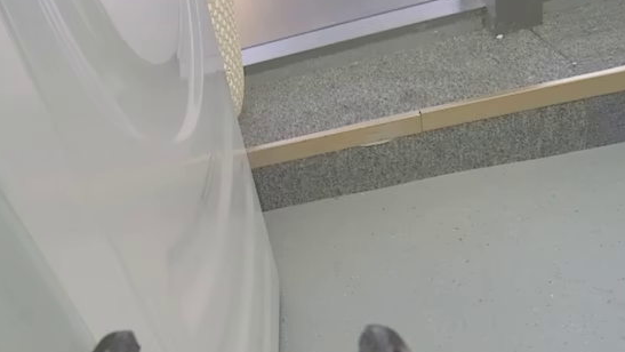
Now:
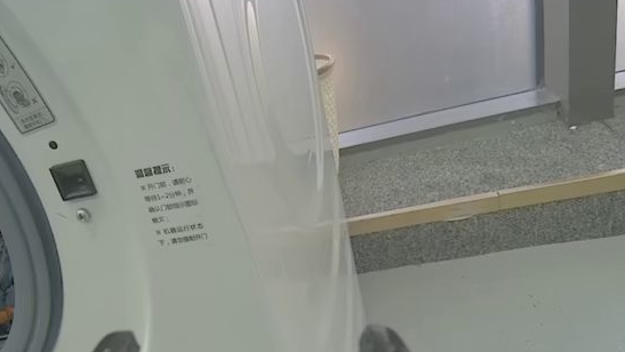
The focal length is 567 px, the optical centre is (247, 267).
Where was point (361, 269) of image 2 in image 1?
[271, 205]
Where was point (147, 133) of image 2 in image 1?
out of view
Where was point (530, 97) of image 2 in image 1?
[454, 3]
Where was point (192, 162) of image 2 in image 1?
out of view
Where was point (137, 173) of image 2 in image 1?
out of view
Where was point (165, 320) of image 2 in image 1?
out of view
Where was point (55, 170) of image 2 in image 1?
out of view
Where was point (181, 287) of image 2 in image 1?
out of view
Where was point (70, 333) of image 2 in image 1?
out of view
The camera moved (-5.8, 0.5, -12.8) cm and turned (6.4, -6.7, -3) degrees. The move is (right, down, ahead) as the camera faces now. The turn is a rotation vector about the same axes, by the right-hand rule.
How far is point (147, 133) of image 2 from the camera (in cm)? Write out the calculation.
In image 1: out of view, so can't triangulate
Depth ≈ 29.4 cm
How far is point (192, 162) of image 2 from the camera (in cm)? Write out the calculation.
In image 1: out of view, so can't triangulate
Depth ≈ 29.8 cm
